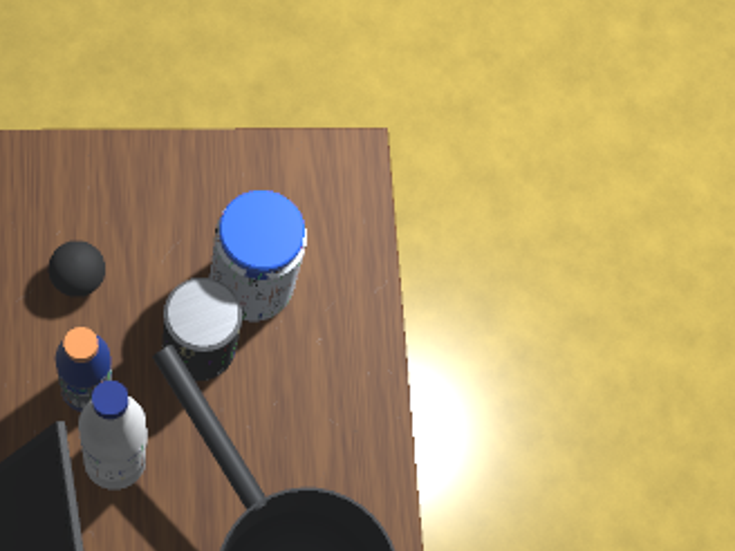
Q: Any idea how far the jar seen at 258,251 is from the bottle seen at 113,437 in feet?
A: Roughly 0.7 ft.
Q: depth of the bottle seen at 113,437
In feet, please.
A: Roughly 4.3 ft.
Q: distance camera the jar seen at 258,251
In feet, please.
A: Roughly 4.6 ft.
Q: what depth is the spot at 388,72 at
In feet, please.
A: Roughly 8.4 ft.
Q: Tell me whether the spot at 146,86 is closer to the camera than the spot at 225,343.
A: No.
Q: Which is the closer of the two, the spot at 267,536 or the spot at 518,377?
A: The spot at 267,536.
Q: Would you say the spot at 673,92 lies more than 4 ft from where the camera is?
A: Yes.
